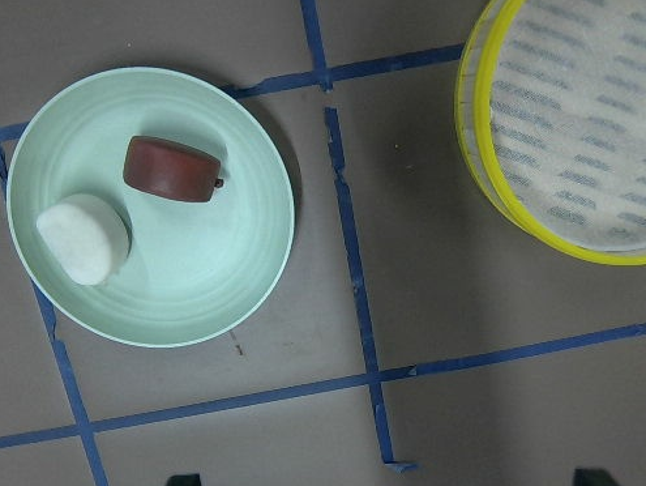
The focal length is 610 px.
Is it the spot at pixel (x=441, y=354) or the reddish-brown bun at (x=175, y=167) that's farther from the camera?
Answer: spot at pixel (x=441, y=354)
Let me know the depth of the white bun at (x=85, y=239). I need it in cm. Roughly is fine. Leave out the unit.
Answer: 42
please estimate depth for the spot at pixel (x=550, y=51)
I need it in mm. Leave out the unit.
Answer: 409
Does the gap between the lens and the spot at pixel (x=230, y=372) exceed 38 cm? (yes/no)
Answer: yes
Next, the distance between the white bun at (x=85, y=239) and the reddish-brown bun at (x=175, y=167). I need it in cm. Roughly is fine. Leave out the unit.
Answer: 8
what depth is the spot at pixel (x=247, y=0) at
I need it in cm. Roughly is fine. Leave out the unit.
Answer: 43
